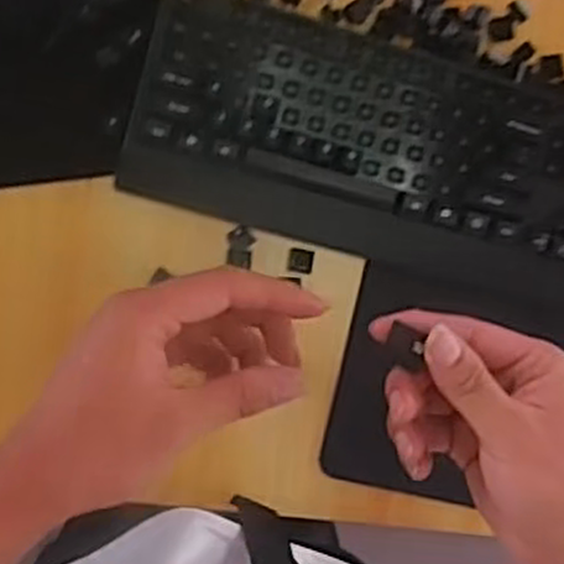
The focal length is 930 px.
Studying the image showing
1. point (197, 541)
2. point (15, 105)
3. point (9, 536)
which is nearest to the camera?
point (9, 536)

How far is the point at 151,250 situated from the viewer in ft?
2.17

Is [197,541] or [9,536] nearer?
[9,536]

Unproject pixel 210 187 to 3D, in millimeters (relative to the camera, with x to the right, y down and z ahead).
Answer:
(-49, -66, 654)

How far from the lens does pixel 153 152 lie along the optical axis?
650 millimetres

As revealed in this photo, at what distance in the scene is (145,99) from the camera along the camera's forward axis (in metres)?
0.65

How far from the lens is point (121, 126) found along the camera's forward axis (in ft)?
2.13

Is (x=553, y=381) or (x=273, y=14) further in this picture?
(x=273, y=14)

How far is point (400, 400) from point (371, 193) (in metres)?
0.31

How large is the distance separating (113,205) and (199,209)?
6.0cm

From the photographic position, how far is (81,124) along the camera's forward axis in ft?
2.17

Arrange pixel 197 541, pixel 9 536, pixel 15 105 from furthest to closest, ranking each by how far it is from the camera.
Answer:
pixel 15 105
pixel 197 541
pixel 9 536

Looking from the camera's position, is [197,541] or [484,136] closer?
[197,541]

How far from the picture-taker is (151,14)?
25.77 inches

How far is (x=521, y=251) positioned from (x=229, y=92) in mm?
238

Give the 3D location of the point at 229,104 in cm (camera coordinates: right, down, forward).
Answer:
(-3.6, -12.2, 65.1)

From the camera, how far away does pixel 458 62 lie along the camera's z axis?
0.69 meters

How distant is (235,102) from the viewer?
653 millimetres

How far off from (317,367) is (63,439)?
0.34m

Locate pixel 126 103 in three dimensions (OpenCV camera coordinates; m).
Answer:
(-0.106, -0.122, 0.648)

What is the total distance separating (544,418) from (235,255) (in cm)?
33.3

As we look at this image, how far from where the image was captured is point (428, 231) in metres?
0.67

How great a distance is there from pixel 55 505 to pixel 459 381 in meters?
0.17
